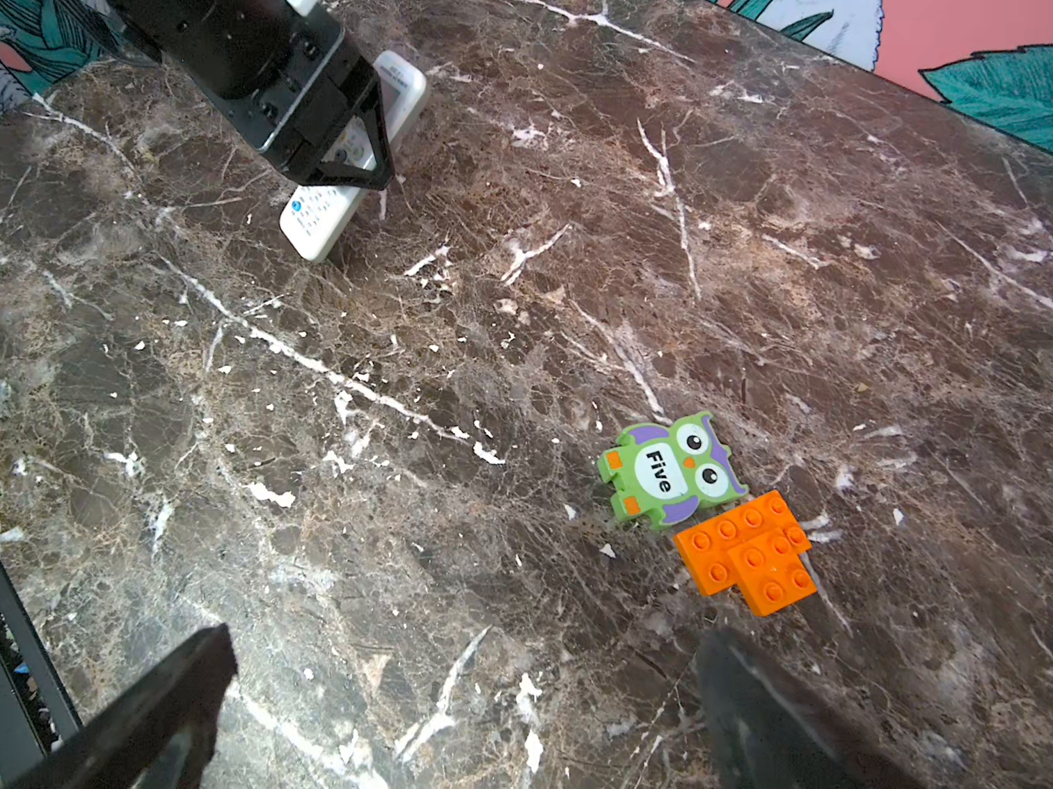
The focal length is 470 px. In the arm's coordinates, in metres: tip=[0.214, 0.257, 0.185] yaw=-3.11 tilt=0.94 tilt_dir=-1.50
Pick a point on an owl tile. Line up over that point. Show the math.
Owl tile: pixel (667, 471)
Going straight down, the gripper lands at: (475, 647)
Error right in the picture ≈ 0.110 m
Error up in the picture ≈ 0.082 m
Picture right, in the arm's axes = (cos(yaw), sin(yaw)) = (cos(-3.11), sin(-3.11)) = (-1.000, -0.032)
Picture up, in the arm's axes = (-sin(yaw), cos(yaw)) = (0.032, -1.000)
Move = error right × picture right + error up × picture up = 0.110 × (-1.000, -0.032) + 0.082 × (0.032, -1.000) = (-0.107, -0.086) m
Target = tip + move = (0.214, 0.257) + (-0.107, -0.086) = (0.107, 0.171) m
Distance to move = √((-0.107)² + (-0.086)²) = 0.137 m
Already lined up (within 0.02 m)? 0.137 ≥ 0.02, so no
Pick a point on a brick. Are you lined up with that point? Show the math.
Brick: pixel (747, 554)
Going straight down, the gripper lands at: (475, 647)
Error right in the picture ≈ 0.140 m
Error up in the picture ≈ 0.040 m
Picture right, in the arm's axes = (cos(yaw), sin(yaw)) = (cos(-3.11), sin(-3.11)) = (-1.000, -0.032)
Picture up, in the arm's axes = (-sin(yaw), cos(yaw)) = (0.032, -1.000)
Move = error right × picture right + error up × picture up = 0.140 × (-1.000, -0.032) + 0.040 × (0.032, -1.000) = (-0.139, -0.044) m
Target = tip + move = (0.214, 0.257) + (-0.139, -0.044) = (0.075, 0.213) m
Distance to move = √((-0.139)² + (-0.044)²) = 0.146 m
Lined up (within 0.02 m)? 0.146 ≥ 0.02, so no
